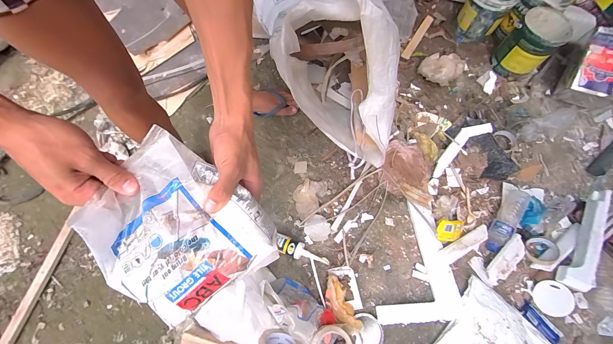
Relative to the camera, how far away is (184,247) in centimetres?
29.8

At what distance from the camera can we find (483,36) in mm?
1255

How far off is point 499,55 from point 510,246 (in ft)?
2.672

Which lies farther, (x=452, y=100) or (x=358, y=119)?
(x=452, y=100)

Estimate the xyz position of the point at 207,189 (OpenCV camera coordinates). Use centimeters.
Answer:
(-11.7, 2.0, 32.3)

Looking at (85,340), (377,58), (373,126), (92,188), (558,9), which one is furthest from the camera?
(558,9)

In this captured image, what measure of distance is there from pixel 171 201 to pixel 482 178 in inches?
40.37

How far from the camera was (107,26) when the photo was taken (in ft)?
1.547

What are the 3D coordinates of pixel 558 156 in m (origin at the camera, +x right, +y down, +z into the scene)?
(0.959, -0.061, 1.041)

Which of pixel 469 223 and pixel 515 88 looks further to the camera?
pixel 515 88

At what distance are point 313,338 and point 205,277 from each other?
0.477m

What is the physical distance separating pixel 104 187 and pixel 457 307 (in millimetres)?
854

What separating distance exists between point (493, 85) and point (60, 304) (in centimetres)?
181.5

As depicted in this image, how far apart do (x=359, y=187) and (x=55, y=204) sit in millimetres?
1108

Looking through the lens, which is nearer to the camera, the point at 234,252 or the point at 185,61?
the point at 234,252

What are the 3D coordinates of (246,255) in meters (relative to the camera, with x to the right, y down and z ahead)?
(-0.068, 0.095, 0.310)

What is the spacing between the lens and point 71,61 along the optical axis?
42.7 centimetres

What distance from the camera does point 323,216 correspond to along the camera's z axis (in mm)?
841

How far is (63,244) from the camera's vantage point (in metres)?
0.946

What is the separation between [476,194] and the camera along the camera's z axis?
0.944 m

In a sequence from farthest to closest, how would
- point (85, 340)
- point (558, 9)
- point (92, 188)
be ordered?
point (558, 9) → point (85, 340) → point (92, 188)

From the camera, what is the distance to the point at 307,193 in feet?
2.816

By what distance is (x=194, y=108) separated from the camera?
3.571ft
